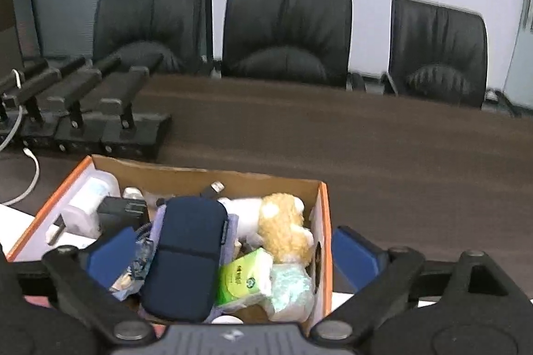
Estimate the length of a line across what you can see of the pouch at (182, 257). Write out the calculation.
True span ≈ 6.7 cm
Edges: (156, 250), (220, 267)
Span in pixels = √((220 - 156)² + (267 - 250)²) = 66 px
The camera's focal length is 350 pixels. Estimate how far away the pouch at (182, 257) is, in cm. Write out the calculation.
Depth = focal length × true span / span in pixels = 350 × 6.7 / 66 = 35.5 cm
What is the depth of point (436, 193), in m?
0.49
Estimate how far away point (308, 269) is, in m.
0.37
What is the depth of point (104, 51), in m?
1.36
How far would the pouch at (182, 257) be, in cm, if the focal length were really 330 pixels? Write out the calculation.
Depth = focal length × true span / span in pixels = 330 × 6.7 / 66 = 33.5 cm
